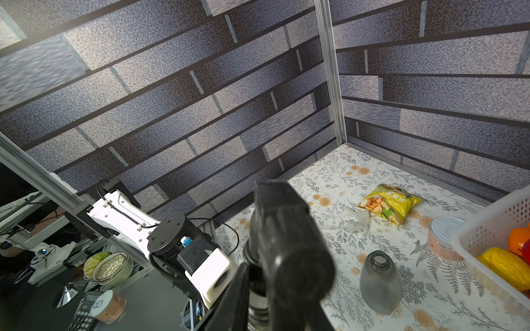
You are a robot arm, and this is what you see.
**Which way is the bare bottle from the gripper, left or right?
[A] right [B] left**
[A] right

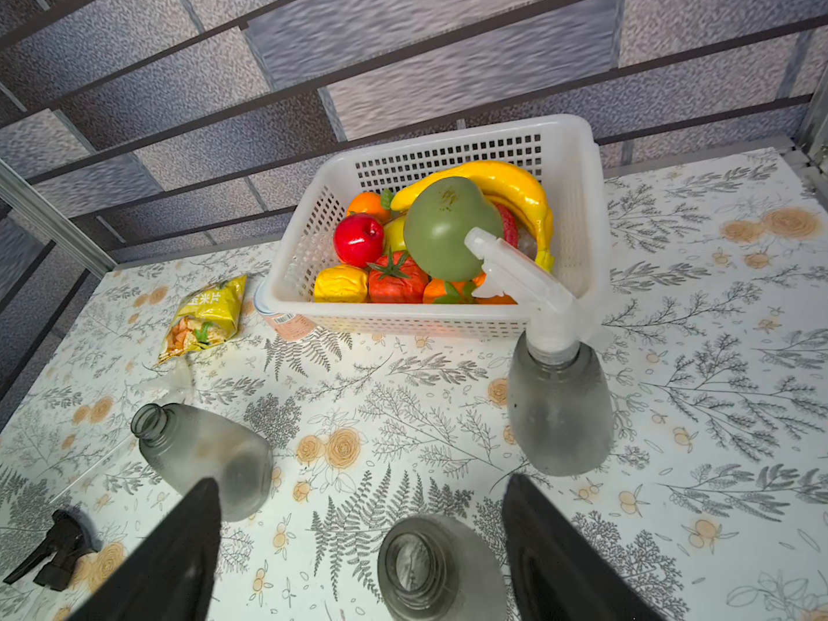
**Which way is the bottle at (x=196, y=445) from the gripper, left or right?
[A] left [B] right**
[A] left

